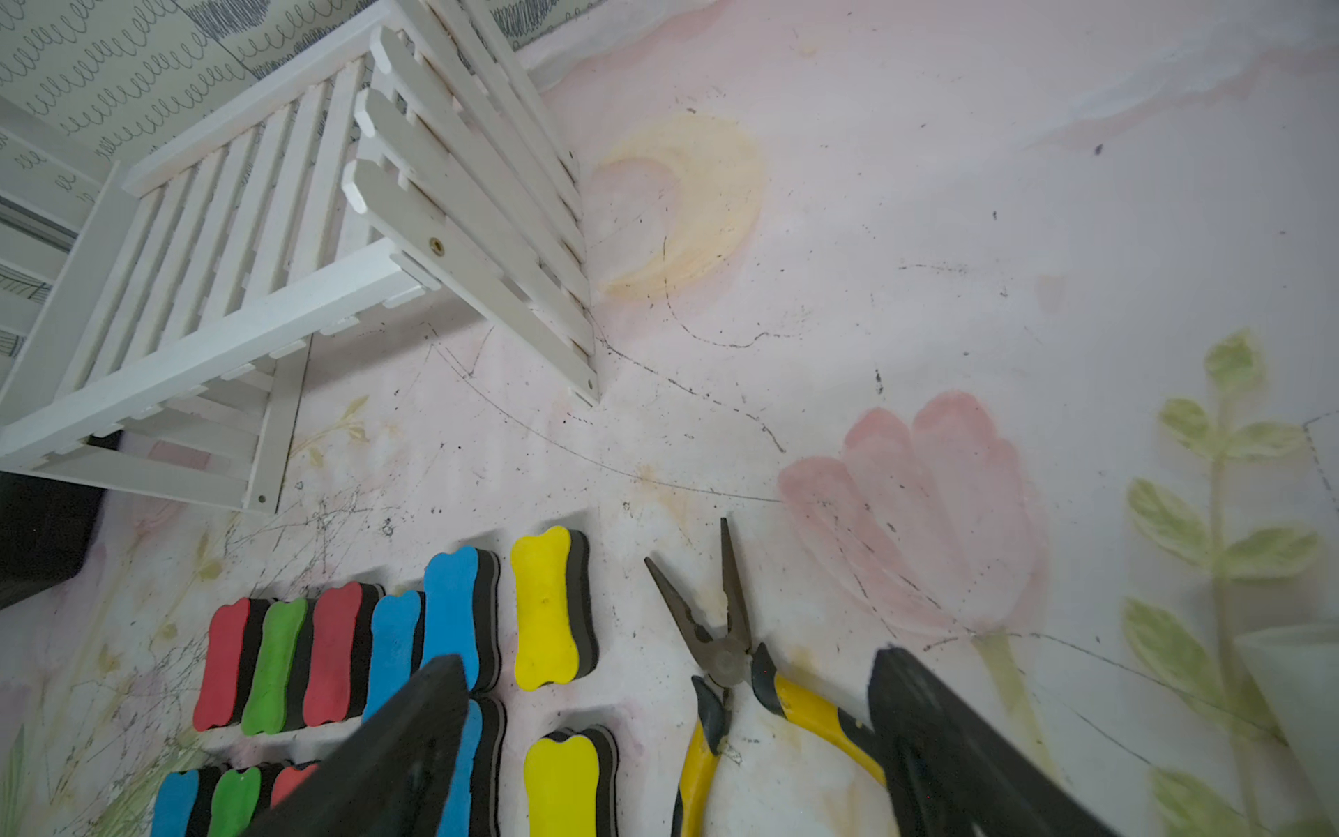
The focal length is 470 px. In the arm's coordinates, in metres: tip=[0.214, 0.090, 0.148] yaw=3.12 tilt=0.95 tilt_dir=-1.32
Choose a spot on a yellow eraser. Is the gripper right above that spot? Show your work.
Yellow eraser: at (555, 649)
Where the gripper would land: (766, 659)
Offset right in the picture ~ -0.100 m
Offset up in the picture ~ 0.003 m
Picture right, in the arm's axes = (cos(yaw), sin(yaw)) = (cos(3.12), sin(3.12)) = (-1.000, 0.022)
Picture up, in the arm's axes = (-sin(yaw), cos(yaw)) = (-0.022, -1.000)
Move = offset right * picture right + offset up * picture up = -0.100 * (-1.000, 0.022) + 0.003 * (-0.022, -1.000) = (0.100, -0.005) m
Target = tip + move = (0.214, 0.090) + (0.100, -0.005) = (0.314, 0.085) m
Length of the move = sqrt(0.100**2 + (-0.005)**2) = 0.100 m
Lined up (within 0.02 m)? 0.100 >= 0.02, so no
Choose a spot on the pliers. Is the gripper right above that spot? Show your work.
Pliers: at (727, 655)
Where the gripper would land: (766, 659)
Offset right in the picture ~ -0.017 m
Offset up in the picture ~ 0.002 m
Picture right, in the arm's axes = (cos(yaw), sin(yaw)) = (cos(3.12), sin(3.12)) = (-1.000, 0.022)
Picture up, in the arm's axes = (-sin(yaw), cos(yaw)) = (-0.022, -1.000)
Move = offset right * picture right + offset up * picture up = -0.017 * (-1.000, 0.022) + 0.002 * (-0.022, -1.000) = (0.017, -0.002) m
Target = tip + move = (0.214, 0.090) + (0.017, -0.002) = (0.231, 0.088) m
Length of the move = sqrt(0.017**2 + (-0.002)**2) = 0.017 m
Lined up (within 0.02 m)? 0.017 < 0.02, so yes
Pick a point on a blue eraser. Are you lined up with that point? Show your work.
Blue eraser: at (462, 573)
Where the gripper would land: (766, 659)
Offset right in the picture ~ -0.167 m
Offset up in the picture ~ 0.038 m
Picture right, in the arm's axes = (cos(yaw), sin(yaw)) = (cos(3.12), sin(3.12)) = (-1.000, 0.022)
Picture up, in the arm's axes = (-sin(yaw), cos(yaw)) = (-0.022, -1.000)
Move = offset right * picture right + offset up * picture up = -0.167 * (-1.000, 0.022) + 0.038 * (-0.022, -1.000) = (0.166, -0.042) m
Target = tip + move = (0.214, 0.090) + (0.166, -0.042) = (0.380, 0.048) m
Length of the move = sqrt(0.166**2 + (-0.042)**2) = 0.171 m
Lined up (within 0.02 m)? 0.171 >= 0.02, so no
